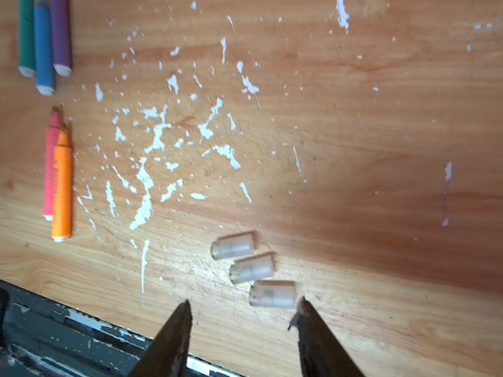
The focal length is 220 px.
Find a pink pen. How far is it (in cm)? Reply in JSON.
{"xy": [57, 120], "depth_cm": 25.7}
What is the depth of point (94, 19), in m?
0.25
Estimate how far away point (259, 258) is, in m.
0.19
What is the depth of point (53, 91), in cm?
26.9
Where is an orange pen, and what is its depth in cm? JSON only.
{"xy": [61, 222], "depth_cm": 24.5}
